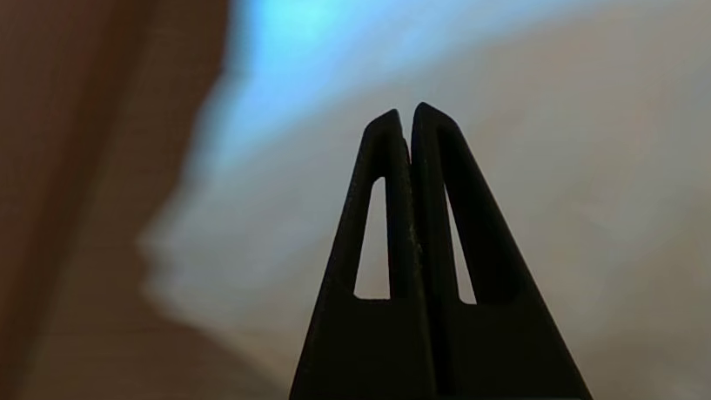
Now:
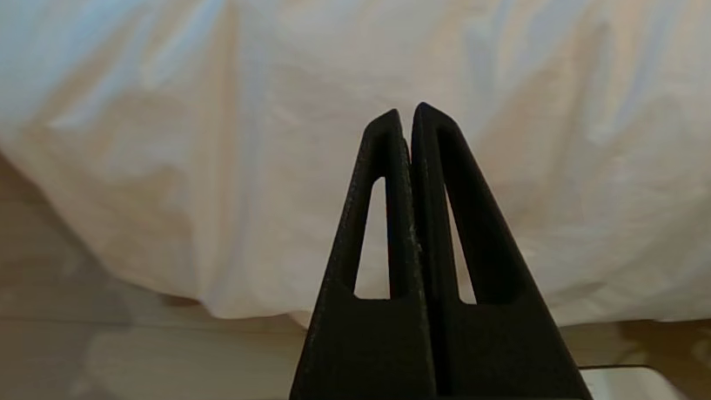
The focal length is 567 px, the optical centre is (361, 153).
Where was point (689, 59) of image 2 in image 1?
out of view
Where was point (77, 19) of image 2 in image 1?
[266, 254]
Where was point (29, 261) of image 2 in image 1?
[232, 383]
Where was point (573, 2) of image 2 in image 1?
[674, 178]
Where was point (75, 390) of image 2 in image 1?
out of view
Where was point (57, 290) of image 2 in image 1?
out of view
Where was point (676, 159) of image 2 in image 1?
out of view
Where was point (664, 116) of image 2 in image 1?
out of view
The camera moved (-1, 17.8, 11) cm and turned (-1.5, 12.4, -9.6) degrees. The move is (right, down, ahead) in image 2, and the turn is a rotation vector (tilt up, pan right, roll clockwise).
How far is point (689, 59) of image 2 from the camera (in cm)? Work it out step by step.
Match in image 1: out of view, so can't triangulate
Estimated depth ~ 49.0 cm
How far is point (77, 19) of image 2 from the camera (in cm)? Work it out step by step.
Match in image 1: (266, 254)
Lens distortion: small
With the camera's turn undone = (266, 254) rotated by (1.5, -12.4, 9.6) degrees = (118, 216)
Parallax in y = 216 - 19 = 197 px
Pixels from centre = 216 - 153 = 63 px
Depth = (focal length * move down - pixels from centre * move ahead) / parallax = (567 * 17.8 - 63 * 11) / 197 = (10092.6 - 693) / 197 = 9399.6 / 197 = 47.7 cm
